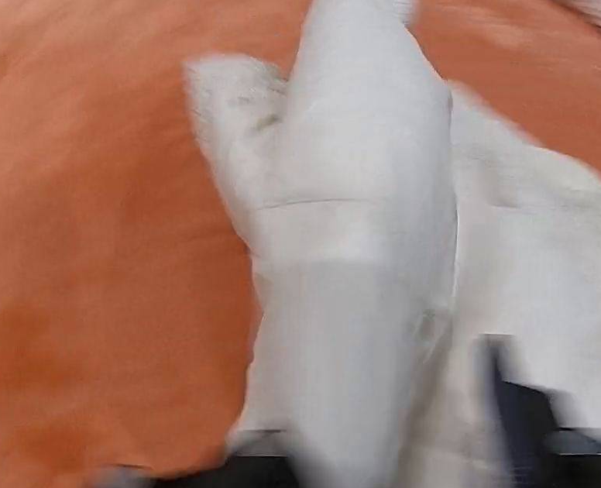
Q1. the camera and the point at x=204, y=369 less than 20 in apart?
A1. yes

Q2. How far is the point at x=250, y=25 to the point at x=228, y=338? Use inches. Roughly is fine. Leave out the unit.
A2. 12

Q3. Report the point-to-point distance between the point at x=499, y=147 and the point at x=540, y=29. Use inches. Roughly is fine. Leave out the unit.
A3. 15

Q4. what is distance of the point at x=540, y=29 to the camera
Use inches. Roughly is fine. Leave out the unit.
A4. 24

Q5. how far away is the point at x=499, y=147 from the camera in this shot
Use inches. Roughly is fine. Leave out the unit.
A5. 15

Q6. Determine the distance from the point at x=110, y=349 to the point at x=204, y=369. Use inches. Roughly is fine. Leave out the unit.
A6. 2

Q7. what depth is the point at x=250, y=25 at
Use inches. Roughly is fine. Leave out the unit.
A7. 16

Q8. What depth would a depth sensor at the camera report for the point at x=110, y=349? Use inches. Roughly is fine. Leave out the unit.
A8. 9

